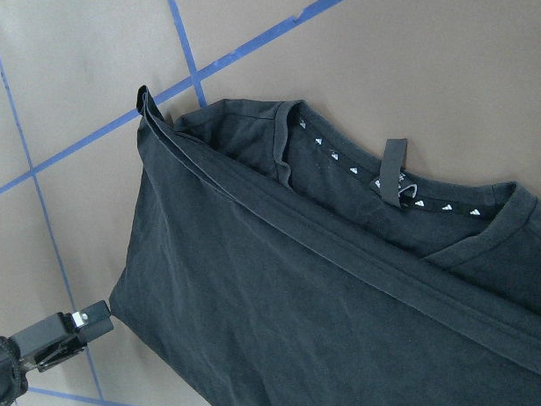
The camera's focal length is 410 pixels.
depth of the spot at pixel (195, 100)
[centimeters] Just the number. 42.2
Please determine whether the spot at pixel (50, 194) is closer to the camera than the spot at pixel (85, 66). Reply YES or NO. NO.
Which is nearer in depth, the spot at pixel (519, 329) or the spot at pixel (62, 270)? spot at pixel (519, 329)
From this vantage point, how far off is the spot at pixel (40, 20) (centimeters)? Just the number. 55.5
